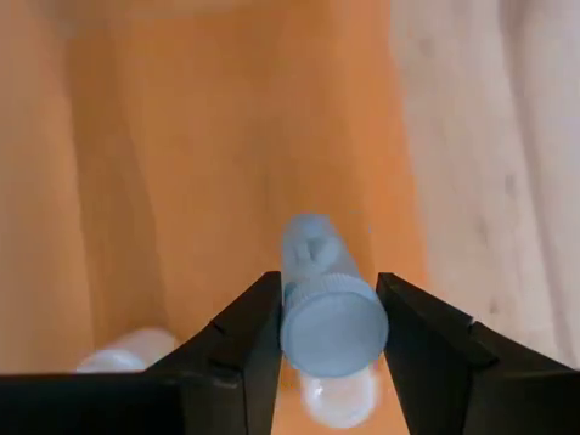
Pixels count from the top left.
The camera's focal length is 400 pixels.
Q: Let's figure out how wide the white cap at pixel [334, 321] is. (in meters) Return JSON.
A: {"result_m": 0.024}
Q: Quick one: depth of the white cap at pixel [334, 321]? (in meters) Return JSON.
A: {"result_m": 0.089}
